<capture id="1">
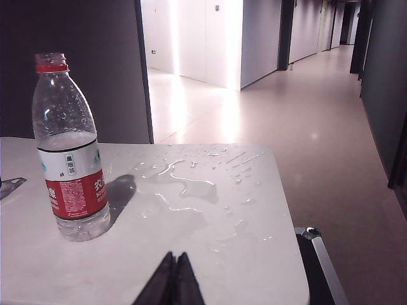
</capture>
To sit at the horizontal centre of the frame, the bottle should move right.
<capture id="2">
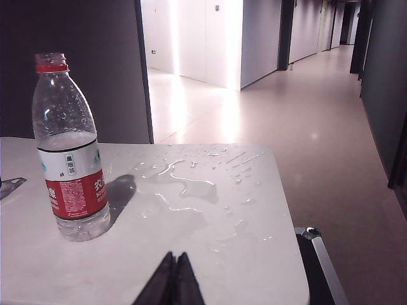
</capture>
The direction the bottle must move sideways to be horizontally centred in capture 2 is right.
